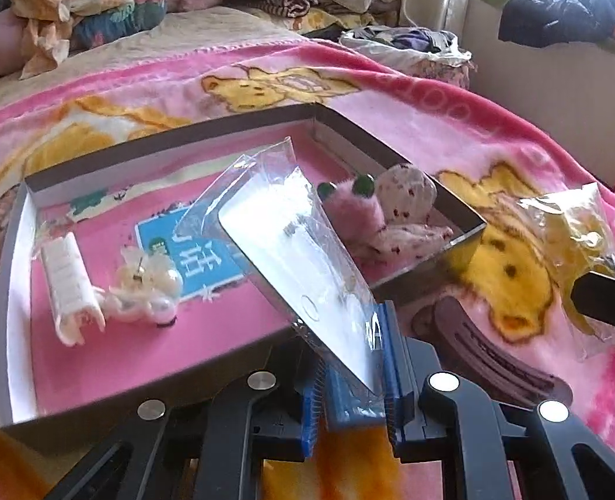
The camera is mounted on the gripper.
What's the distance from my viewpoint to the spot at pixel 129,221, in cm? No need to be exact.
In camera coordinates, the spot at pixel 129,221 has a depth of 26 centimetres.
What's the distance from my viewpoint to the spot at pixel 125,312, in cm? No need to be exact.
In camera coordinates, the spot at pixel 125,312 has a depth of 18 centimetres.
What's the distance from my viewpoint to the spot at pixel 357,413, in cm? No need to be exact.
In camera coordinates, the spot at pixel 357,413 has a depth of 15 centimetres.
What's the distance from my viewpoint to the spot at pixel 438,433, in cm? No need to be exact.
In camera coordinates, the spot at pixel 438,433 has a depth of 7 centimetres.
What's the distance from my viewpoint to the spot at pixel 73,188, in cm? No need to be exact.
In camera coordinates, the spot at pixel 73,188 has a depth of 27 centimetres.
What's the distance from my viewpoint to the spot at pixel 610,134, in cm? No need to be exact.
In camera coordinates, the spot at pixel 610,134 has a depth of 103 centimetres.
